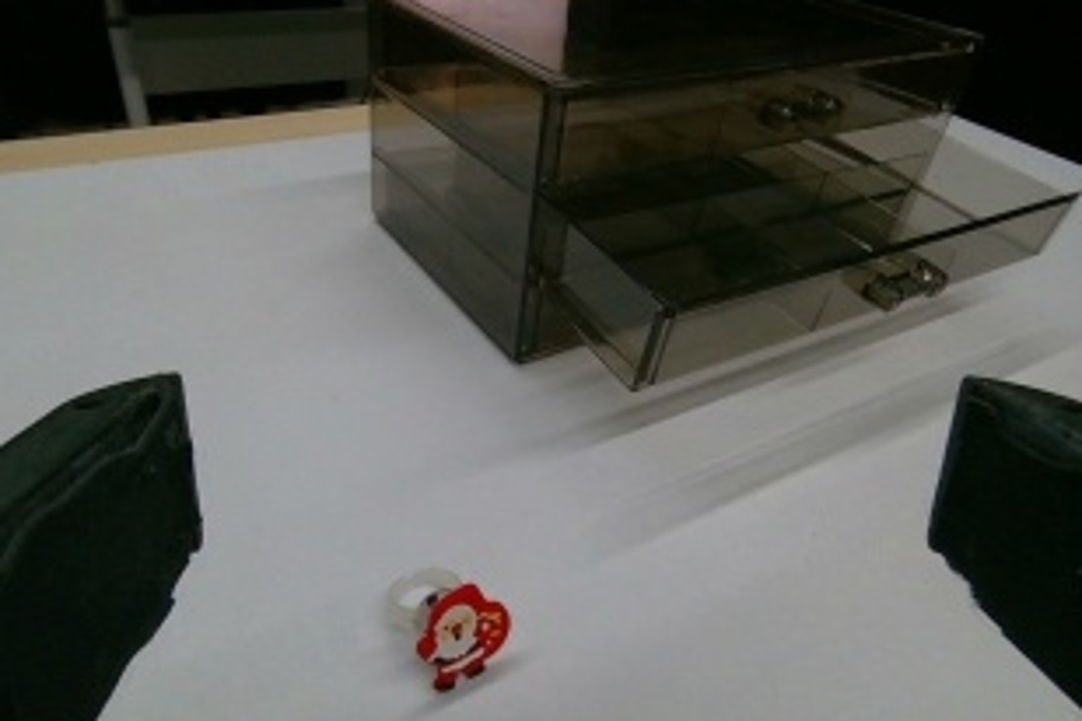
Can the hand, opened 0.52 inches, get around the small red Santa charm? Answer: No.
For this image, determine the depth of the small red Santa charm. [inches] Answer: 7.2 inches.
